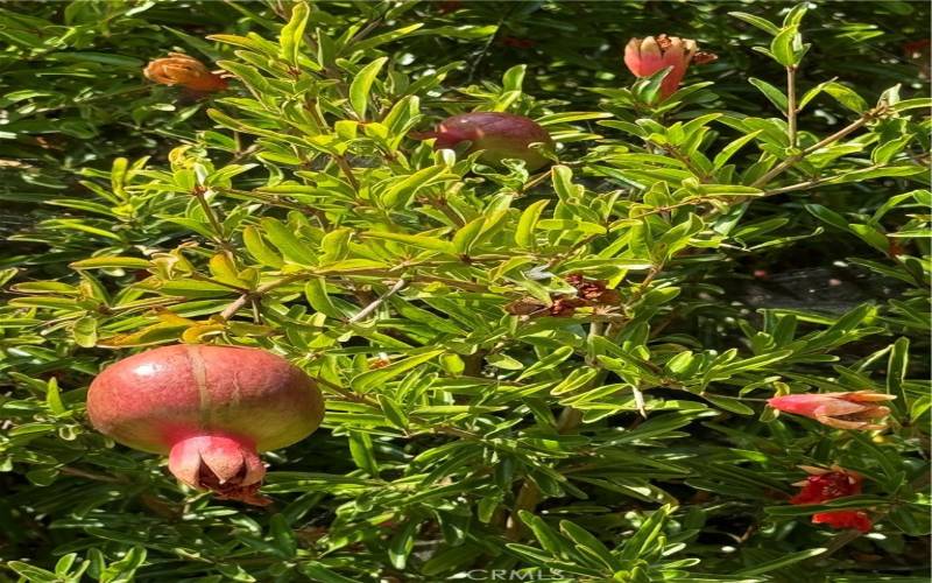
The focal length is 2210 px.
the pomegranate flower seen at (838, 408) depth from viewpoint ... 0.81 m
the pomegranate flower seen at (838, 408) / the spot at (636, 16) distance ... 0.39 m
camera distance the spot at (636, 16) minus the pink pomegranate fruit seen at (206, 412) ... 0.44 m
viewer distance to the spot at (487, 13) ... 1.12 m
